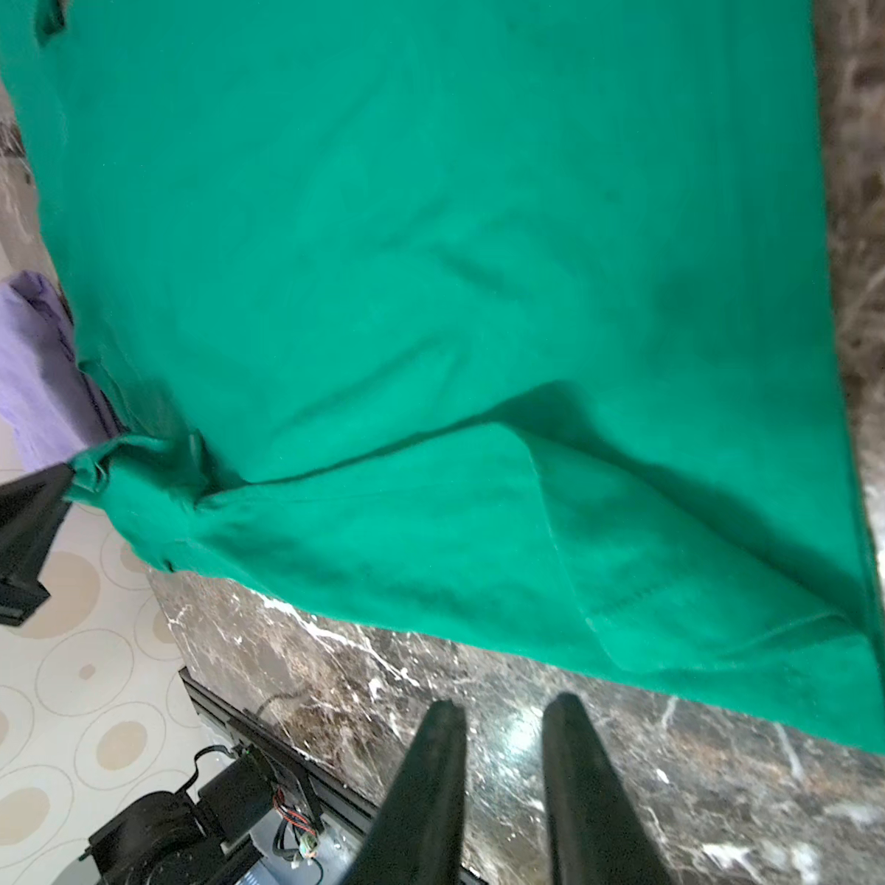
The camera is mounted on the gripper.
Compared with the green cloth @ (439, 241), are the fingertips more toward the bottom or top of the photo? bottom
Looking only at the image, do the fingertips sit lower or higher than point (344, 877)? higher
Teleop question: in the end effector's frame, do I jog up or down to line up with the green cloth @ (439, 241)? up
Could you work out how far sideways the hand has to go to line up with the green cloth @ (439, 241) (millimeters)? 23 mm to the left
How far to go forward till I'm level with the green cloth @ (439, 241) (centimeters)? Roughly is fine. ~11 cm
